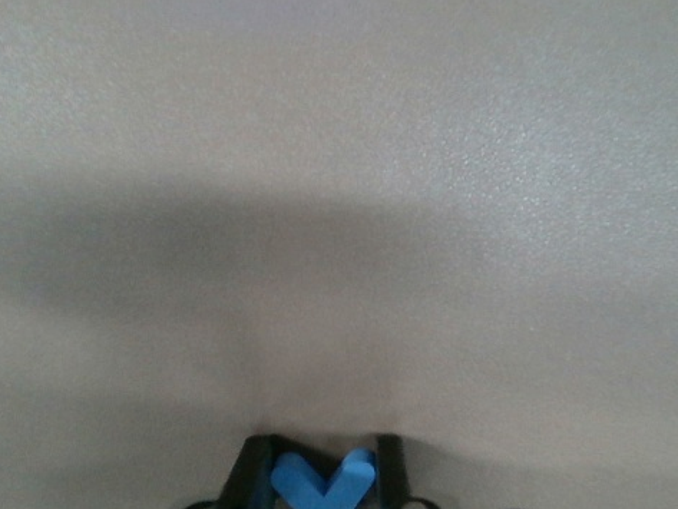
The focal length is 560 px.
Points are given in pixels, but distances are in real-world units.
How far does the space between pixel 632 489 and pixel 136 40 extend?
0.600 ft

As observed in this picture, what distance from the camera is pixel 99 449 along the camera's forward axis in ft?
0.515

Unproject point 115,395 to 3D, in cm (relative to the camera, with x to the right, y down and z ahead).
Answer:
(-6.2, 3.9, 15.5)

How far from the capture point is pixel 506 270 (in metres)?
0.148

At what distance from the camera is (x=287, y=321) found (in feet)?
0.497

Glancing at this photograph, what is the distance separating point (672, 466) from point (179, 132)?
164mm

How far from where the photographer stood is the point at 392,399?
0.499 ft

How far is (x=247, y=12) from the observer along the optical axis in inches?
5.71

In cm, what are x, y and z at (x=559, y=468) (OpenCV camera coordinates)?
(6.2, 6.0, 15.2)

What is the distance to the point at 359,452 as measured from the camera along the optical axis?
0.152 m

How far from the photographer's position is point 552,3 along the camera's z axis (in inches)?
5.56

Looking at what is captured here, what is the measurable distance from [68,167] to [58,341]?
0.048 m

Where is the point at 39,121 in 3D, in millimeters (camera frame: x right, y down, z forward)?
(-79, -35, 150)

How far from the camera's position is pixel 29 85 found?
14.9 cm

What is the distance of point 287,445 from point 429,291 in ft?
0.191

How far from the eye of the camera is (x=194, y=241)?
151 millimetres

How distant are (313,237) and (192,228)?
0.032 metres

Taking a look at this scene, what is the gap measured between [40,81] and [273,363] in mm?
97
